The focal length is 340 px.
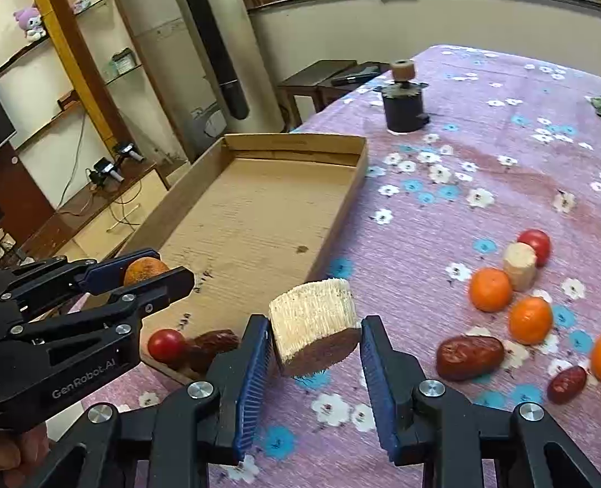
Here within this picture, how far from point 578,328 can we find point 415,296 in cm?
13.8

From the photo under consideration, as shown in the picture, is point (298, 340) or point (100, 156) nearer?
point (298, 340)

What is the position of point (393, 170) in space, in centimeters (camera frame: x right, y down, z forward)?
(10.7, -8.5, 37.9)

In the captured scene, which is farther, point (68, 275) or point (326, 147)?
point (326, 147)

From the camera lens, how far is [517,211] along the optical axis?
28.0 cm

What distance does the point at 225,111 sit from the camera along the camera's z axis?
2.005 metres

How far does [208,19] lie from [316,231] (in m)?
1.772

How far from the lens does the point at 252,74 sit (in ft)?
6.030

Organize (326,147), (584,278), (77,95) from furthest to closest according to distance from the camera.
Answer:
(77,95)
(326,147)
(584,278)

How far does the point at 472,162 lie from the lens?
34.7 centimetres

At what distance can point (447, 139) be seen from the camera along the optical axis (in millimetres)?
385

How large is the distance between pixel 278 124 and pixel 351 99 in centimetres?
169.0

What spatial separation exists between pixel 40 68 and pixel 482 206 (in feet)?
7.067

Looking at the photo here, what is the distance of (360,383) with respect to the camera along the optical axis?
0.727ft

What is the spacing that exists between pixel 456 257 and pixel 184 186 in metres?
0.317

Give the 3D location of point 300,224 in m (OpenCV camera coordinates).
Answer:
(0.000, -0.020, 0.348)

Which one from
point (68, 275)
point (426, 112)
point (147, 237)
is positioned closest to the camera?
point (68, 275)

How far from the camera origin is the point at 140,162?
172.4cm

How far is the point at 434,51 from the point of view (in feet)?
2.093

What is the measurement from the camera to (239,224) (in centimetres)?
36.8

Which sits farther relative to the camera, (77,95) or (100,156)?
(100,156)

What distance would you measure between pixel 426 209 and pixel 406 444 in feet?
0.946

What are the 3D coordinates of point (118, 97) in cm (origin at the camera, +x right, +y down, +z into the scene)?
(-109.5, -86.2, 169.5)
